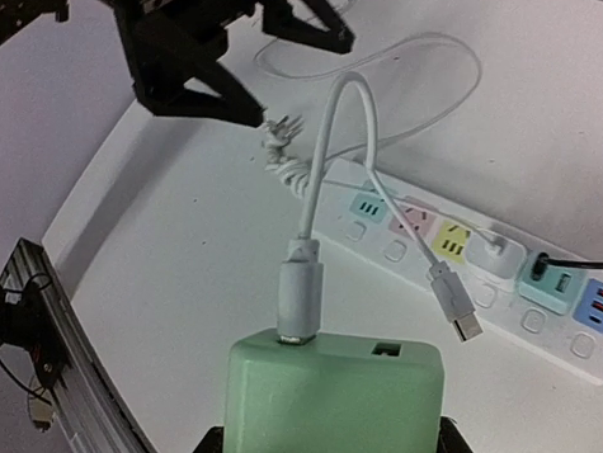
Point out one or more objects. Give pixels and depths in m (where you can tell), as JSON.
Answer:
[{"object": "short white USB cable", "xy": [318, 165]}, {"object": "pale green plug", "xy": [335, 429], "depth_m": 0.066}]

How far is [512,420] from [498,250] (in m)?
0.138

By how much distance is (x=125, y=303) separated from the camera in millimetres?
532

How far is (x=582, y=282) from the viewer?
270 millimetres

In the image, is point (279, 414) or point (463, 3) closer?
point (279, 414)

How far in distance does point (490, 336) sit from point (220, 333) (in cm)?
26.8

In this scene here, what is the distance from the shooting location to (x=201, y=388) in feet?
1.412

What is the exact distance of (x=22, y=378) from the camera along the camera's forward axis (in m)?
0.583

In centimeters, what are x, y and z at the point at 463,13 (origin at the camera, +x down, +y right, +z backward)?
(-25.0, 18.7, -44.4)

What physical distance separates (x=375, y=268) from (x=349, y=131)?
0.515 ft

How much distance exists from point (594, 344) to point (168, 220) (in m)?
0.488

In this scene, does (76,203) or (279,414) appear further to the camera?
(76,203)

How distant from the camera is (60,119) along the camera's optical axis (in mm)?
643

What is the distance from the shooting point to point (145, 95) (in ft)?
0.739

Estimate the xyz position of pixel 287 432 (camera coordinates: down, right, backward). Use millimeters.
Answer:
(35, -3, -68)

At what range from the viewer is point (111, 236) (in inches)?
23.53

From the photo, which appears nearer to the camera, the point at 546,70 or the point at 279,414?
the point at 279,414

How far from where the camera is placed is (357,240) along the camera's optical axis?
37.2 cm
